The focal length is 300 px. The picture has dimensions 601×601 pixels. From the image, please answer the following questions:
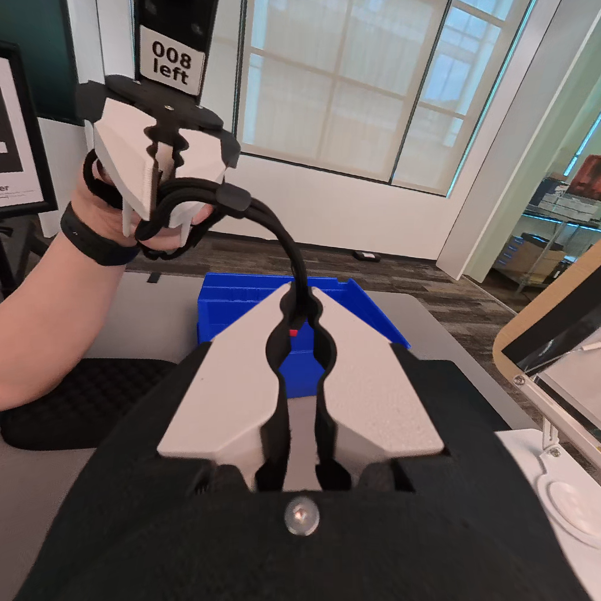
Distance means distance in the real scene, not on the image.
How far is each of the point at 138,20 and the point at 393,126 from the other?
3.086 meters

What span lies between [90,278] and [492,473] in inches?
13.42

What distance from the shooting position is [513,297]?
3.117 m

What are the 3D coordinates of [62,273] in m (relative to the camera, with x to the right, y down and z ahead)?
(-0.222, -0.024, 0.283)

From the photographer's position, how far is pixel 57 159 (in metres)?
2.092

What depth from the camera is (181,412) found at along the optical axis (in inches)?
2.85

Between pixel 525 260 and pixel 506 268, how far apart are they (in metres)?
0.193

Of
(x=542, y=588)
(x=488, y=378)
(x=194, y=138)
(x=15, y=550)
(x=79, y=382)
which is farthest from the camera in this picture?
(x=488, y=378)

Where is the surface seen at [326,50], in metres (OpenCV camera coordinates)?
(0.206, -1.947, 2.369)

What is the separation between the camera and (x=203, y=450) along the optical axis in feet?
0.209

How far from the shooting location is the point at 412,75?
258.0 cm

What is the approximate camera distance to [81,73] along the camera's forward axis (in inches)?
75.71

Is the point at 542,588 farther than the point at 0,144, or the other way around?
the point at 0,144

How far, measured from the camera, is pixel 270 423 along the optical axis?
7.1 centimetres

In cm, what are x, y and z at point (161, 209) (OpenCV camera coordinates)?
(-5.5, -3.6, 12.1)

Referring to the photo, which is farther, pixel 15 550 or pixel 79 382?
pixel 79 382

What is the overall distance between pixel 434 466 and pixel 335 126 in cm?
304.3

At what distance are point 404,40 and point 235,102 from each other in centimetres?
146.0

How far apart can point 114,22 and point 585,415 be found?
9.770ft

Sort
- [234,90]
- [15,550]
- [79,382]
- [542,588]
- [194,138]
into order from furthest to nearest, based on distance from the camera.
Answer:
1. [234,90]
2. [79,382]
3. [15,550]
4. [194,138]
5. [542,588]

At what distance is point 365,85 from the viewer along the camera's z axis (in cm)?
254.2

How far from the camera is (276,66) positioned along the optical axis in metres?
2.360

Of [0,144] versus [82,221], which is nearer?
[82,221]
